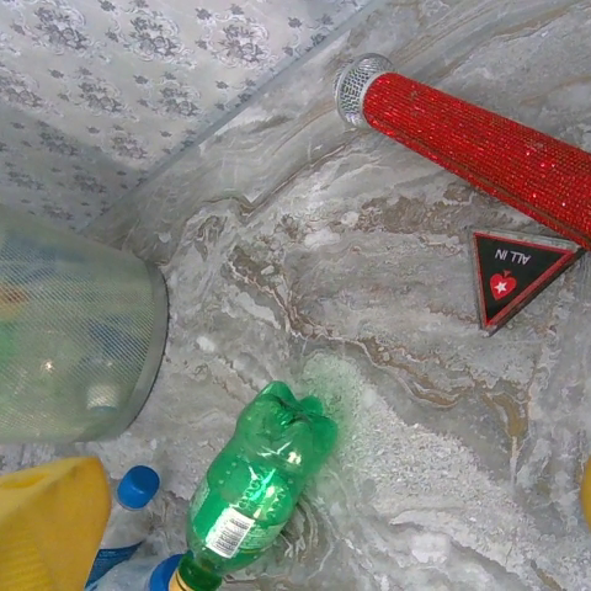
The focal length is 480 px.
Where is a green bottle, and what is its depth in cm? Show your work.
Location: (281, 443)
Opposite edges: (207, 473), (287, 520)
Apparent span = sqrt((287 - 207)^2 + (520 - 473)^2) = 93 px
Real span ≈ 5.7 cm
Depth = focal length * real span / apparent span = 480 * 5.7 / 93 = 29.4 cm
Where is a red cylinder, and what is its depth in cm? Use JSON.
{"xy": [570, 190], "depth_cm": 21.9}
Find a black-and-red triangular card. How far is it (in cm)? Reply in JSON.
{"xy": [516, 264], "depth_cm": 26.0}
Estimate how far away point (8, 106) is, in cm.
55.2
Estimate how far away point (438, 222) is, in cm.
30.9
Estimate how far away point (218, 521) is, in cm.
28.5
